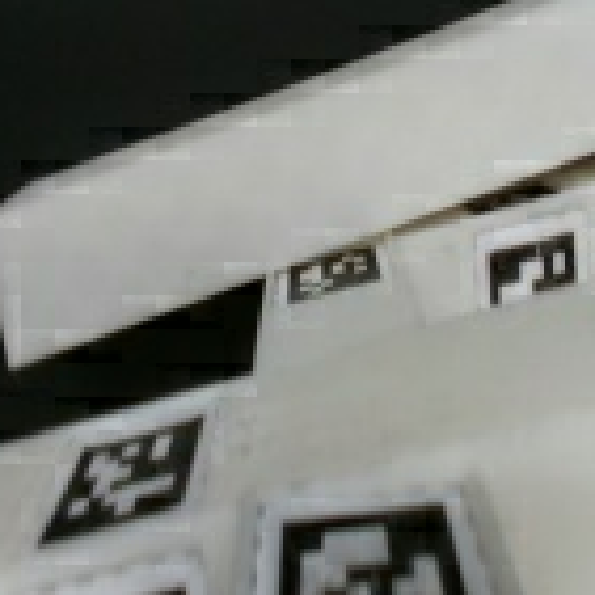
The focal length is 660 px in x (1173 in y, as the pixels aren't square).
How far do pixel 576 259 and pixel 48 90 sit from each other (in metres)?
0.135

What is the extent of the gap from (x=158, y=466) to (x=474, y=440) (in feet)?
0.154

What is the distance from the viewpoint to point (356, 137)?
150 mm

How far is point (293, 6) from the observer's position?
173 millimetres

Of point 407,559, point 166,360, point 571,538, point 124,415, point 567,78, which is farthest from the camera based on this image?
point 166,360

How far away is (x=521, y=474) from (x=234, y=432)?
0.140 feet

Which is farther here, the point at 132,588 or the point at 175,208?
the point at 175,208

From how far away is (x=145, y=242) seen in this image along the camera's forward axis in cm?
15.5

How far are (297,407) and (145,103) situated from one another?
9.3 cm

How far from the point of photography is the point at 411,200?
15.2 centimetres

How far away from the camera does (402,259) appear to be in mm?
150

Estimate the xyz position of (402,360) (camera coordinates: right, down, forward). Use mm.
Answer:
(17, 6, 107)

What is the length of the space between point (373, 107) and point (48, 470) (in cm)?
8.0

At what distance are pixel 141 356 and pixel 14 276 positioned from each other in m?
0.039

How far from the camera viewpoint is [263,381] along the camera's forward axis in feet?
0.373

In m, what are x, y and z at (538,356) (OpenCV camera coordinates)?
(0.036, 0.005, 0.098)

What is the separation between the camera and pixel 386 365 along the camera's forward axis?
10.7 centimetres

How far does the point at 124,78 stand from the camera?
0.582 feet

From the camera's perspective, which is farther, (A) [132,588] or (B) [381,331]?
(B) [381,331]

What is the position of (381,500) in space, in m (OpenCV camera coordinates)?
(0.010, 0.013, 0.075)

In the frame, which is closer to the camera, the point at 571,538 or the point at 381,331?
the point at 571,538

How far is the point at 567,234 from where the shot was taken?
0.501 feet

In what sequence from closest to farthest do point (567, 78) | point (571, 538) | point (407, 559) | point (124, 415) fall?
point (407, 559)
point (571, 538)
point (124, 415)
point (567, 78)
